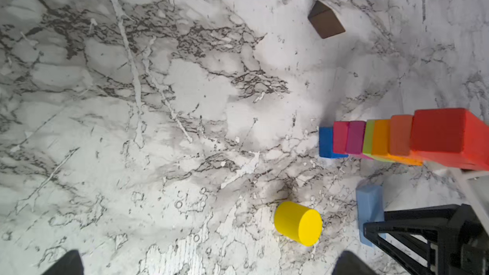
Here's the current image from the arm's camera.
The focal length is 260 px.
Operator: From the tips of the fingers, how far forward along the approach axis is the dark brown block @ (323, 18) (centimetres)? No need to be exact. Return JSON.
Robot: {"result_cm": 21}
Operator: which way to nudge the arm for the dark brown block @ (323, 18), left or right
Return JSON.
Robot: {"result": "right"}
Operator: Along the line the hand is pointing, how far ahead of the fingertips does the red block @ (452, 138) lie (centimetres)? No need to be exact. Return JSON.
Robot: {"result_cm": 9}
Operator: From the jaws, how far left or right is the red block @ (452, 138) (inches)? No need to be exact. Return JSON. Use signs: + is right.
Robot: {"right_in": 6}
